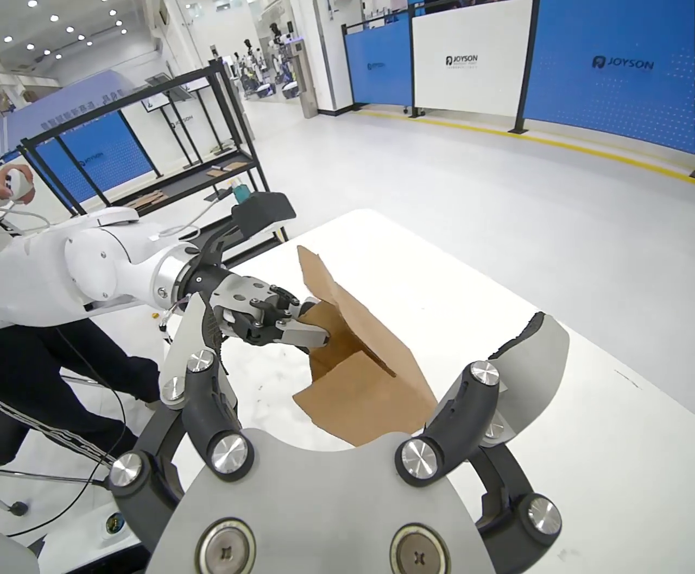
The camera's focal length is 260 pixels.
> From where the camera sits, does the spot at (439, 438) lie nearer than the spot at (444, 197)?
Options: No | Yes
Yes
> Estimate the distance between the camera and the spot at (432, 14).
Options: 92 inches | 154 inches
92 inches
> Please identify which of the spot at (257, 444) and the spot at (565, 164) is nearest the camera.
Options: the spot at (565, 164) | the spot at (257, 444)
the spot at (257, 444)
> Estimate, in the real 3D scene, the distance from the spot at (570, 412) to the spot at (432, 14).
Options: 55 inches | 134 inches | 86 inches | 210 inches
134 inches
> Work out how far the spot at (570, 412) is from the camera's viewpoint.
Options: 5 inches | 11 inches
11 inches
